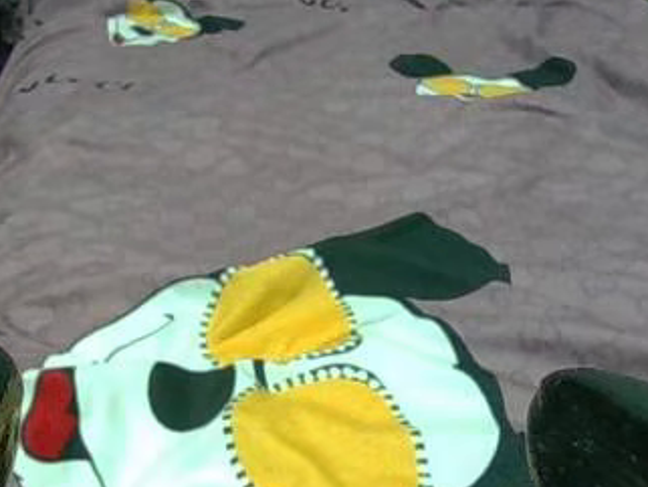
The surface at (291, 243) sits 436 millimetres from the camera.
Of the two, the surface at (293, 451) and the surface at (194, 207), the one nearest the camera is the surface at (293, 451).
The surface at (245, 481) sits 269 millimetres from the camera.
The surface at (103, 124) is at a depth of 590 millimetres.
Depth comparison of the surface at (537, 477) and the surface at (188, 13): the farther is the surface at (188, 13).
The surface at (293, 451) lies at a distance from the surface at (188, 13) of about 647 millimetres.
